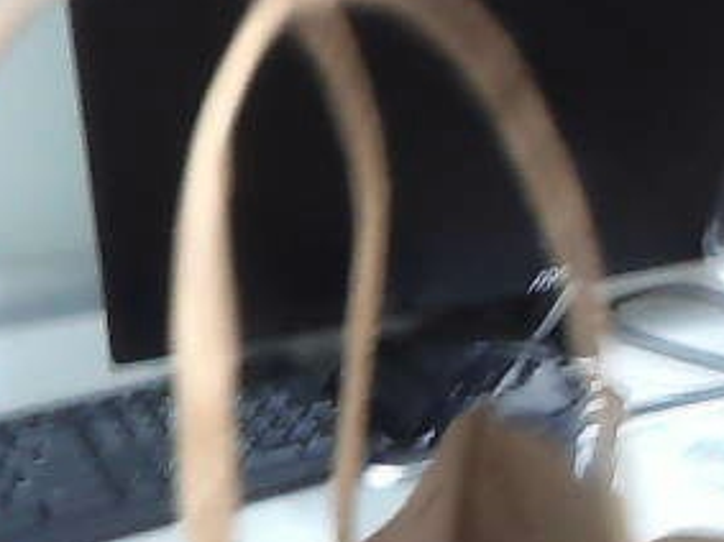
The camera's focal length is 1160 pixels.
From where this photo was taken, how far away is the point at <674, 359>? I'd estimate 81 centimeters.
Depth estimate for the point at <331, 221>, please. Close to 66 centimeters.
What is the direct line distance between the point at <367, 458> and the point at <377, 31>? Roughly 24 centimeters in a straight line.
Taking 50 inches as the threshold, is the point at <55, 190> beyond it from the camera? nope
